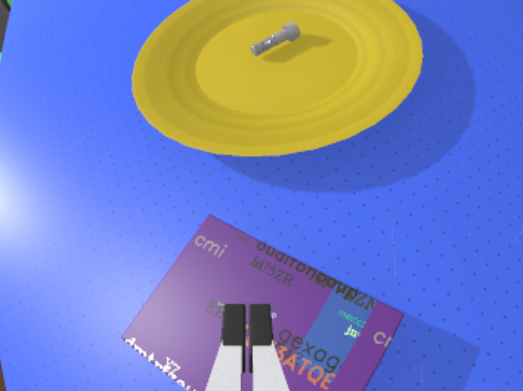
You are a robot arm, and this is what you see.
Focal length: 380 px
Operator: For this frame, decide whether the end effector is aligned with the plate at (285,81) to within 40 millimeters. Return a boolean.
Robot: false
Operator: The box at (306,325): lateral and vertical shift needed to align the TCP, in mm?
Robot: right by 28, then down by 38
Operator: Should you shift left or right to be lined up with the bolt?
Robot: right
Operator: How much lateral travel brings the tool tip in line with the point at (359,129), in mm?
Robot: right by 69
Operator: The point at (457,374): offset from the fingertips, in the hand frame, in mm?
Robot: right by 108, then down by 66, then forward by 21
